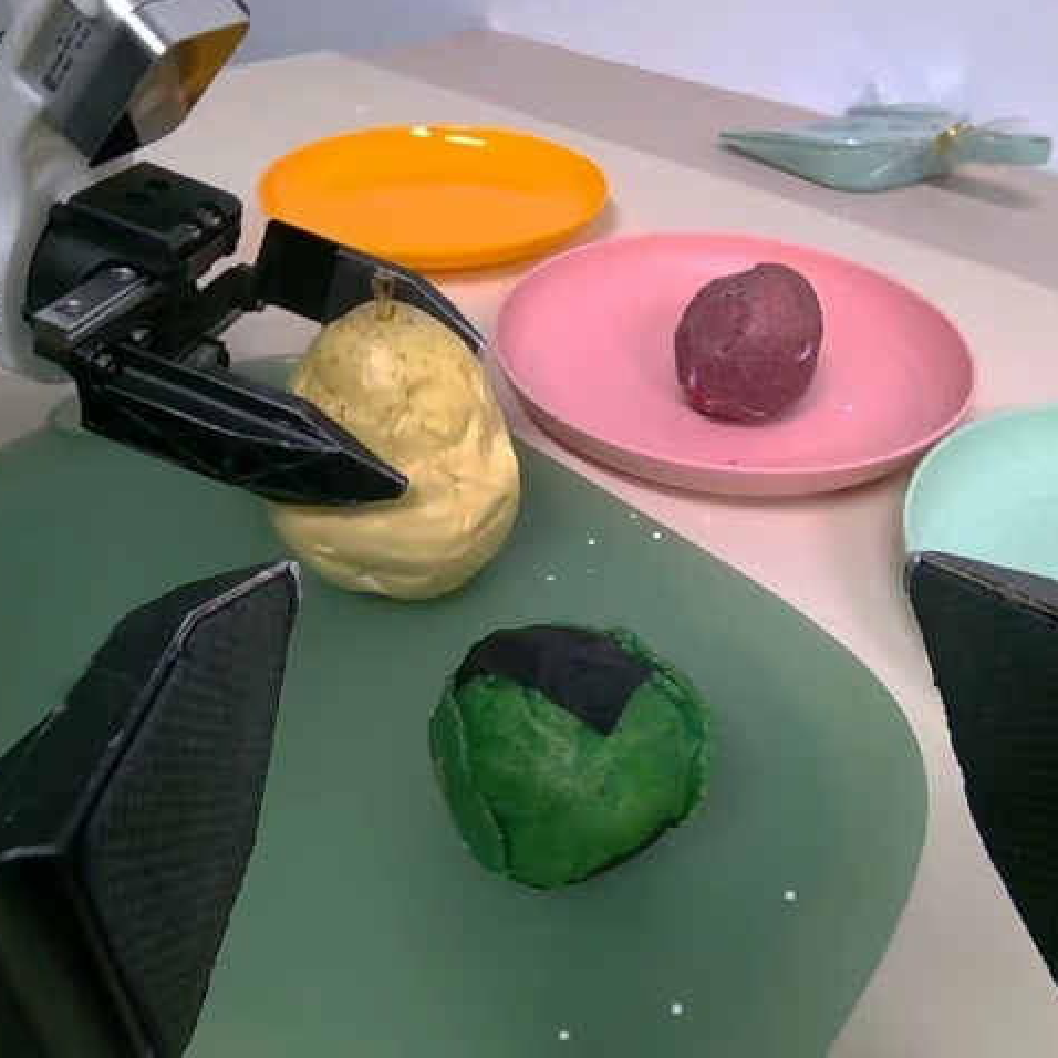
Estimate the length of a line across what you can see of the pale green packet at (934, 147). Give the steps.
Actual size: about 19.9 cm
Edges: (724, 147), (1050, 147)
Size in pixels = 1050 - 724 = 326 px
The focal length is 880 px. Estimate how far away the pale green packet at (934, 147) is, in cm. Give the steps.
Depth = focal length * actual size / size in pixels = 880 * 19.9 / 326 = 53.7 cm
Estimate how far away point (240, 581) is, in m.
0.087
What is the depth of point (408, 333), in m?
0.231
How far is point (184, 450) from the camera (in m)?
0.217
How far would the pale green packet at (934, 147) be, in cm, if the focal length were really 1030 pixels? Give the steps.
Depth = focal length * actual size / size in pixels = 1030 * 19.9 / 326 = 62.9 cm
